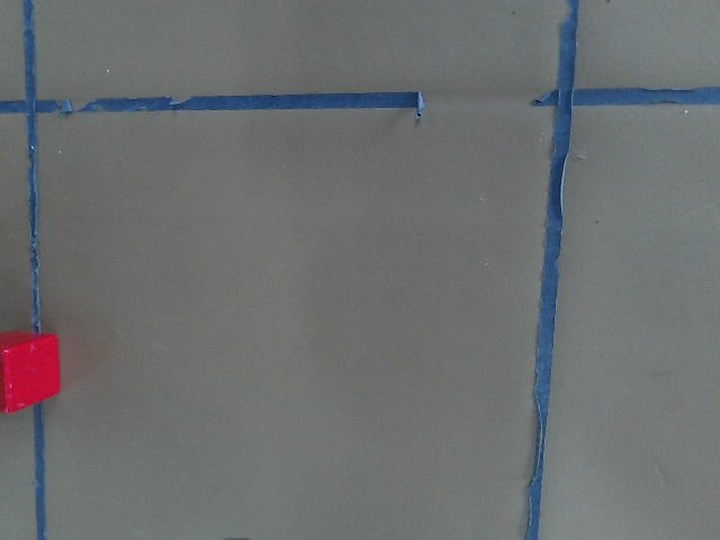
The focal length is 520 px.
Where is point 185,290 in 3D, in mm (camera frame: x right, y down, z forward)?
(-134, 17, 395)

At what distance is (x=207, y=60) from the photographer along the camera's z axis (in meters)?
0.375

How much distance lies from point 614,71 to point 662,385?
19.9cm

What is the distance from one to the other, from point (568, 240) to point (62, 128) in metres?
0.384

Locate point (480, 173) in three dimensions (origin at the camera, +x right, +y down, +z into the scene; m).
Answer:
(0.078, -0.062, 0.341)

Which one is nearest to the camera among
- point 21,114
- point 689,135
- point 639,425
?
point 689,135

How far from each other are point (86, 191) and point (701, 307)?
0.441 metres

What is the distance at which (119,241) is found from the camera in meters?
0.403

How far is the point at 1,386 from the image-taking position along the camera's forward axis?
37.6 centimetres

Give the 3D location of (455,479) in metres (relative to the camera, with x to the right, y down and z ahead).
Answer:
(0.065, 0.148, 0.364)

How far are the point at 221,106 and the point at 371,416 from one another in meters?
0.248

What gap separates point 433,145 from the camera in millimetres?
346

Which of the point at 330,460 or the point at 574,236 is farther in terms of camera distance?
the point at 330,460

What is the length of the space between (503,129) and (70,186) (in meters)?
0.329

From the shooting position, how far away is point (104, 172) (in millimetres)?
401

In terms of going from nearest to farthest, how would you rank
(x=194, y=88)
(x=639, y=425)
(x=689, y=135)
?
1. (x=689, y=135)
2. (x=639, y=425)
3. (x=194, y=88)

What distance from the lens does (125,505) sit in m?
0.424

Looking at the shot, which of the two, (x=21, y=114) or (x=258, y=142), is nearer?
(x=258, y=142)

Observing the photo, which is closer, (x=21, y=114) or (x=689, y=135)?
(x=689, y=135)

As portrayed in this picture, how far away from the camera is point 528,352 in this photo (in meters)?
0.345

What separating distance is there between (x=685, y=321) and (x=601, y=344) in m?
0.051

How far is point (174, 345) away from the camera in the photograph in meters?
0.401

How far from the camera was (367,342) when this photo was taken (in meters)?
0.368
